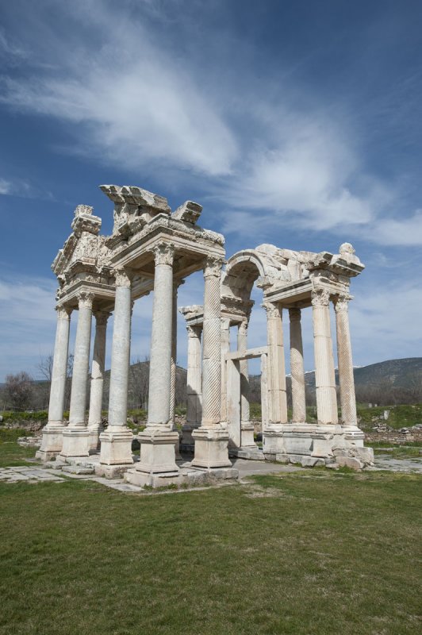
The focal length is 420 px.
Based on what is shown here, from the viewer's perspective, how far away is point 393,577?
17.3ft

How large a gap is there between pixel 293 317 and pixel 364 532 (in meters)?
14.4

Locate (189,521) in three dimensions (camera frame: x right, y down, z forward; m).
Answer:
(-0.40, 3.70, 7.70)

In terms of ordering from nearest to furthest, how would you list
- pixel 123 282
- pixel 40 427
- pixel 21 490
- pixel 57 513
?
pixel 57 513 < pixel 21 490 < pixel 123 282 < pixel 40 427

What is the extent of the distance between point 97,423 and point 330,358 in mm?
11389

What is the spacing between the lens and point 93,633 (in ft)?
12.9

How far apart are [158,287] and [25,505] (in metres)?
6.49

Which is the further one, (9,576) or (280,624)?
(9,576)

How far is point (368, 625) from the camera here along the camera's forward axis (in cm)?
409

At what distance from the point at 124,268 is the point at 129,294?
889 millimetres

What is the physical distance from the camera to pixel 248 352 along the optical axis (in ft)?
65.9

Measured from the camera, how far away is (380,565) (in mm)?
5684

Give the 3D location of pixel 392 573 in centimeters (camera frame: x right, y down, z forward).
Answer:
(231, 326, 541)

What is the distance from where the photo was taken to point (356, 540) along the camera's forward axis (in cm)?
683

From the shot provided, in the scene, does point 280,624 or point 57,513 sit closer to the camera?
point 280,624

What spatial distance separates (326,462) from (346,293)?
24.5ft

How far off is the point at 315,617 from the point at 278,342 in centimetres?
1559

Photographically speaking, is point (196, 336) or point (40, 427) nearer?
point (196, 336)

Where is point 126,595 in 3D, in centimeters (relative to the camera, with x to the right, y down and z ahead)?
(-94, 308, 470)

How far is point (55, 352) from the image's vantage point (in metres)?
19.7

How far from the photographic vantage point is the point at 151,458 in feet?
36.8

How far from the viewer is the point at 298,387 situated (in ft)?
65.5

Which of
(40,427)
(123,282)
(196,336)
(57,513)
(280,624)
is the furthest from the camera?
(40,427)
